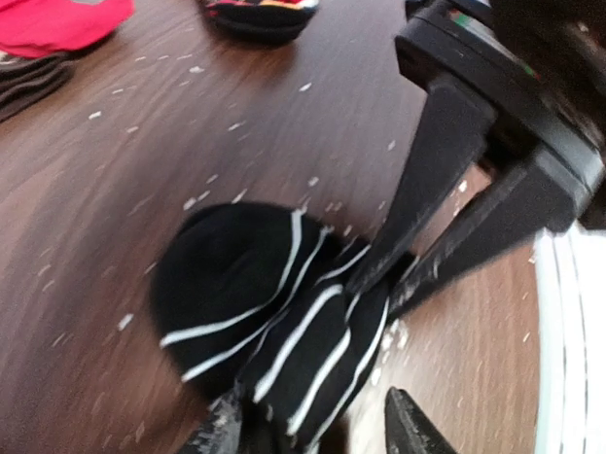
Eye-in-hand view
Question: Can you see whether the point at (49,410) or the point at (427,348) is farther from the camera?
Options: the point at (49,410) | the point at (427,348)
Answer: the point at (427,348)

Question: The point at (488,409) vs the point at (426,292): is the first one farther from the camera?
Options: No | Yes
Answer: Yes

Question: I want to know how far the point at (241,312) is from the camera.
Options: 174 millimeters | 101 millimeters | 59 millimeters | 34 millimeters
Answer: 101 millimeters

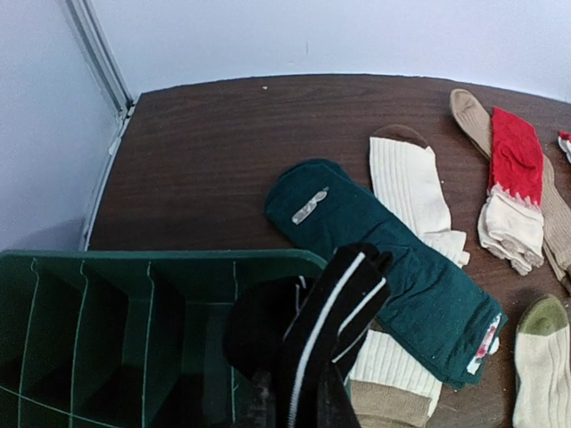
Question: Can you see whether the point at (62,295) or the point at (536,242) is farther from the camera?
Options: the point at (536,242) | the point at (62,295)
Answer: the point at (536,242)

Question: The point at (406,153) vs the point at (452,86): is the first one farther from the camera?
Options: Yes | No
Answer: No

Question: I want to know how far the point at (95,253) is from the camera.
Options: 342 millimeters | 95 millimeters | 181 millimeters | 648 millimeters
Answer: 181 millimeters

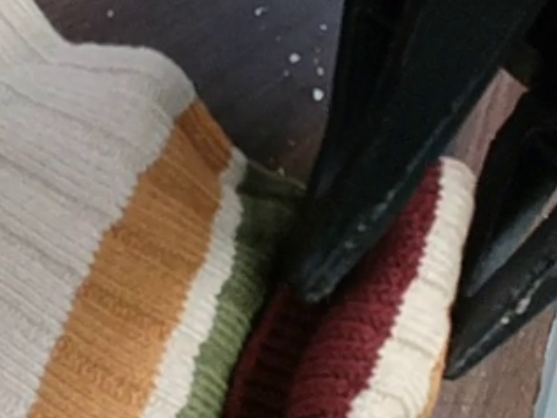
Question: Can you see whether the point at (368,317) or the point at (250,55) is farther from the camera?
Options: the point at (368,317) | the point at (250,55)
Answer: the point at (250,55)

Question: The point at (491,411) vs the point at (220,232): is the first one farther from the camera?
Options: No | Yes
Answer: Yes

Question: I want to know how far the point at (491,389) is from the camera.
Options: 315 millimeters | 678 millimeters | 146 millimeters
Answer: 146 millimeters

